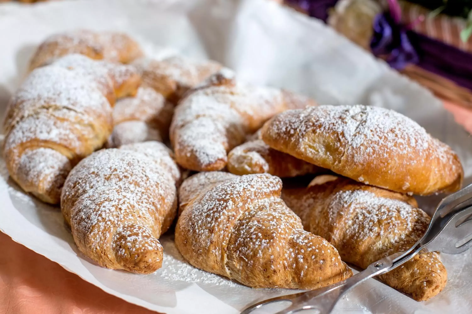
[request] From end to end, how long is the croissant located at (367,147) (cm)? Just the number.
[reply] 12.5
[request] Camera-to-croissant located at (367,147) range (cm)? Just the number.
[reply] 39.0
